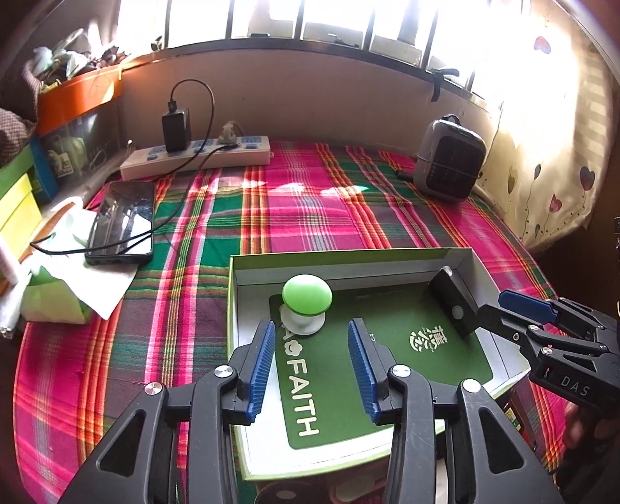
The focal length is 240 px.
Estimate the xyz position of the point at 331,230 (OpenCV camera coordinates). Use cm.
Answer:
(2.3, -2.3, 26.1)

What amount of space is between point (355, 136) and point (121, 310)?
0.517m

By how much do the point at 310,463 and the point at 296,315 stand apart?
4.18 inches

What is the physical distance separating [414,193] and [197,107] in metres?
0.454

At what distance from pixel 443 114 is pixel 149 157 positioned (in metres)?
0.615

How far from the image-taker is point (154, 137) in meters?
0.413

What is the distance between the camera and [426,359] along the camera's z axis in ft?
0.536

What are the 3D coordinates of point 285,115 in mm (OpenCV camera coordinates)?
(-50, -281, 439)

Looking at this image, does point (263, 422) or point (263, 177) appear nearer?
point (263, 422)

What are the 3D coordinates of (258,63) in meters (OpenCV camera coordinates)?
(-0.101, -0.373, 0.358)

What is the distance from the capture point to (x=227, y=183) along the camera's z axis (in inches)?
11.90

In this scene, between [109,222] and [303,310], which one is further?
[109,222]

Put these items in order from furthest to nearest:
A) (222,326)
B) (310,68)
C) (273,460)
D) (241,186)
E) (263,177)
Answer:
(310,68)
(263,177)
(241,186)
(222,326)
(273,460)

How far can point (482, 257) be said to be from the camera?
10.78 inches

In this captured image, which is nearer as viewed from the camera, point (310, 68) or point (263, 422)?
point (263, 422)

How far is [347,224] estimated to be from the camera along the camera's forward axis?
0.895 ft

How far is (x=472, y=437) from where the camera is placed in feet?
0.128

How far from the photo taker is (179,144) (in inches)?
12.43

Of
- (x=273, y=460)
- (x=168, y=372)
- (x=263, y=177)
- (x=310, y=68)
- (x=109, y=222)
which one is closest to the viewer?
(x=273, y=460)

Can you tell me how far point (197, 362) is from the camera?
0.142m

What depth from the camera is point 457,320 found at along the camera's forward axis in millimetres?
185

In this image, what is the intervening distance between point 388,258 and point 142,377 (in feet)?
0.727

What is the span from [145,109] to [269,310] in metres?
0.523
